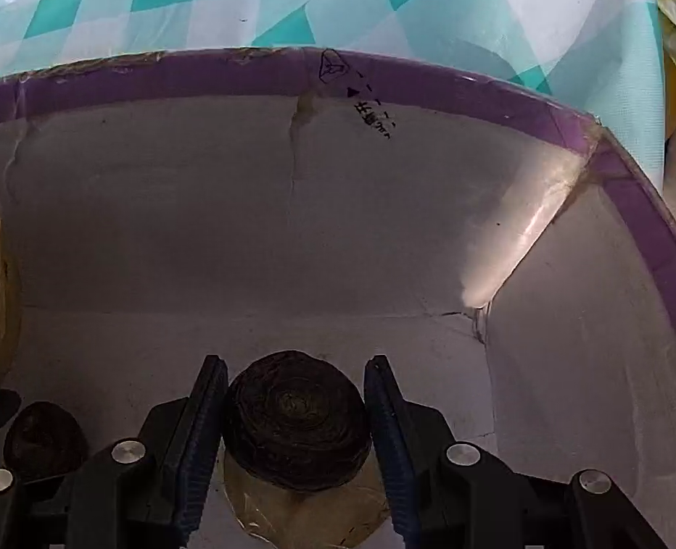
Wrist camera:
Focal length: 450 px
[request] Based on this photo, what's the distance between point (319, 196) and the box at (437, 87), in meters? Digits only.
[reply] 0.052
[request] What distance separates point (489, 1) from the camera, in meters? Digits only.
[reply] 0.152
[request] Compute the depth of the box at (437, 87) in camera coordinates. [meters] Digits only.
[reply] 0.108
[request] how far away is point (241, 408) from the camera in this shot
[meters] Digits only.
[reply] 0.109
[request] How far is point (543, 49) from where the picture was taken, in meters? Digits only.
[reply] 0.145
[request] Is it more than 0.15 m from the camera to point (426, 502)? Reply YES or NO.
[reply] NO
[request] Please report the distance between the lens and point (493, 364). [meters] Digits only.
[reply] 0.182
[request] How far into the scene is point (575, 194), counting from the camera, in meters? Digits only.
[reply] 0.120
